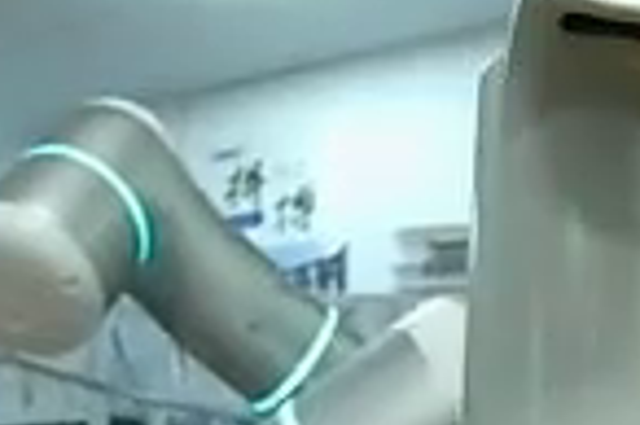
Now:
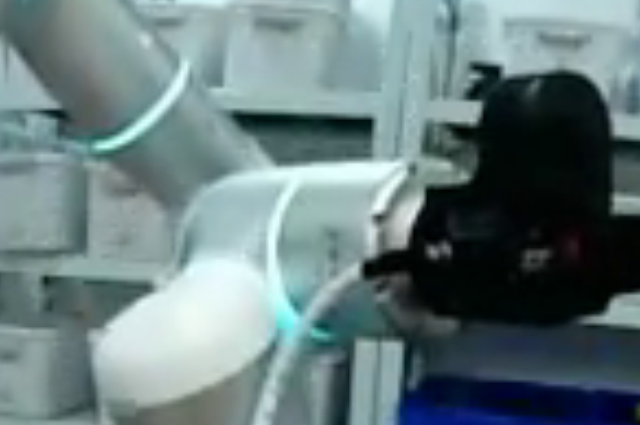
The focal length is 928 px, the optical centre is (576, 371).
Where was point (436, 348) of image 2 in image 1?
out of view
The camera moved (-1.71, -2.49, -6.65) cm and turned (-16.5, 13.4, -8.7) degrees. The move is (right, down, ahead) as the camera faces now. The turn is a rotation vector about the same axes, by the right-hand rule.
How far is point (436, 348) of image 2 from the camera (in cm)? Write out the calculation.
In image 1: out of view, so can't triangulate
Depth ~ 259.0 cm
